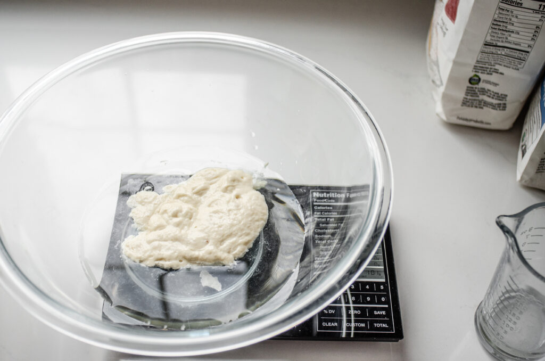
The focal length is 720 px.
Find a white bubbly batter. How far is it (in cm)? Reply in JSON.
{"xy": [197, 220], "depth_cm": 63.2}
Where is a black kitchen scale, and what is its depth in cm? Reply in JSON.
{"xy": [362, 295], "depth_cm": 59.7}
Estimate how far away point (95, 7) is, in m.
0.834
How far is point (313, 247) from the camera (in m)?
0.612
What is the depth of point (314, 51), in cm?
80.4
